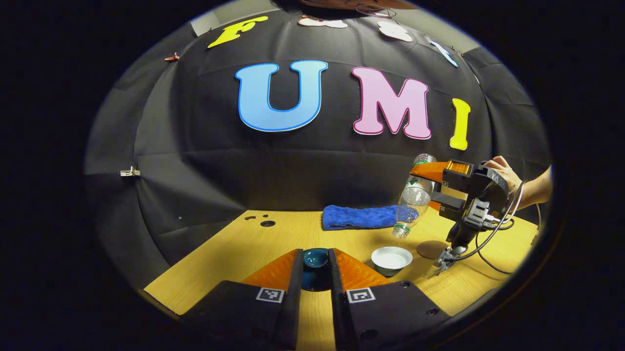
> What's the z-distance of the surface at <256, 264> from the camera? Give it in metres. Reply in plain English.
From where the picture was taken, the surface at <256, 264> is about 0.271 m away.
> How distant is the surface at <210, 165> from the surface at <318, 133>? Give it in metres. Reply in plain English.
Straight-line distance, the surface at <318, 133> to the surface at <210, 165>: 0.421 m.
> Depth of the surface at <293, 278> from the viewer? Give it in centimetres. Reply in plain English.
Along the camera's viewing axis, the surface at <293, 278> is 8.7 cm out.
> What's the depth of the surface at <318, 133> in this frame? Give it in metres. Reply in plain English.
Along the camera's viewing axis, the surface at <318, 133> is 0.492 m out.
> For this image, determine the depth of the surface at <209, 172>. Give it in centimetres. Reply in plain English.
The range from the camera to the surface at <209, 172> is 51.0 cm.
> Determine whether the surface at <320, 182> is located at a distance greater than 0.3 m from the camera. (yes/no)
Yes.
